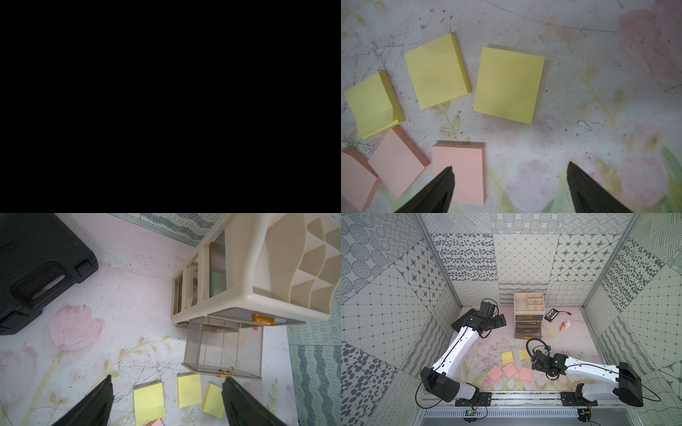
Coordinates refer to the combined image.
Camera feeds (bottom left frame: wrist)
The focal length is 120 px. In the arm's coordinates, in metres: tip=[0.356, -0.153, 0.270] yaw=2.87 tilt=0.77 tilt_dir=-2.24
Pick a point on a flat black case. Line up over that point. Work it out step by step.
Flat black case: pixel (37, 264)
Spot straight below the gripper: (135, 357)
Offset right in the picture ≈ -0.204 m
Offset up in the picture ≈ 0.173 m
Picture right, in the arm's axes = (cos(yaw), sin(yaw)) = (cos(2.87), sin(2.87)) = (-0.963, 0.268)
Picture up, in the arm's axes = (-sin(yaw), cos(yaw)) = (-0.268, -0.963)
Move = offset right × picture right + offset up × picture up = -0.204 × (-0.963, 0.268) + 0.173 × (-0.268, -0.963) = (0.150, -0.221) m
Target = tip + move = (0.356, -0.153) + (0.150, -0.221) = (0.506, -0.374) m
Distance to move = √(0.150² + (-0.221)²) = 0.267 m
Already lined up (within 0.02 m)? 0.267 ≥ 0.02, so no
